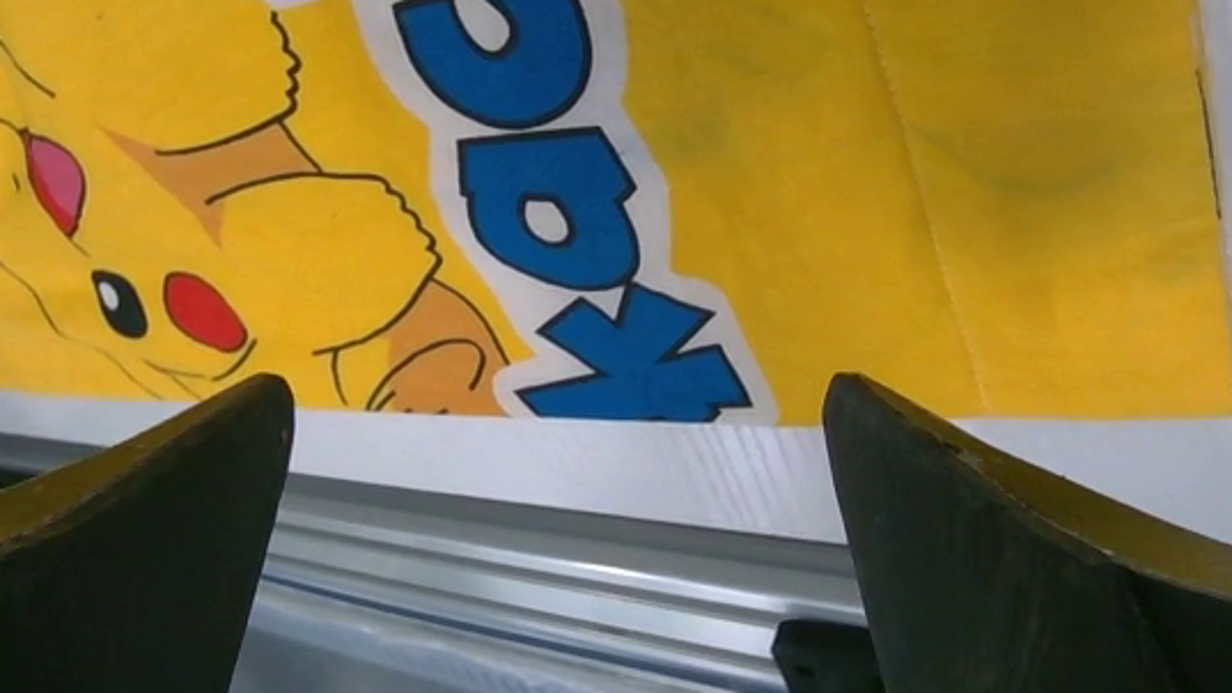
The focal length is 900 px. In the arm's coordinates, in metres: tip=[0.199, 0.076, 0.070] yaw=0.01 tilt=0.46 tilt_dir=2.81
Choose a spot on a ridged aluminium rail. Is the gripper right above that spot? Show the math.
Ridged aluminium rail: at (535, 544)
Where the gripper would land: (675, 193)
Gap right in the picture ≈ -0.042 m
Gap up in the picture ≈ -0.188 m
Picture right, in the arm's axes = (cos(yaw), sin(yaw)) = (cos(0.01), sin(0.01)) = (1.000, 0.010)
Picture up, in the arm's axes = (-sin(yaw), cos(yaw)) = (-0.010, 1.000)
Move = gap right * picture right + gap up * picture up = -0.042 * (1.000, 0.010) + (-0.188) * (-0.010, 1.000) = (-0.040, -0.188) m
New position = tip + move = (0.199, 0.076) + (-0.040, -0.188) = (0.159, -0.112) m
Length of the move = sqrt((-0.040)^2 + (-0.188)^2) = 0.192 m
Lined up (within 0.02 m)? 0.192 >= 0.02, so no
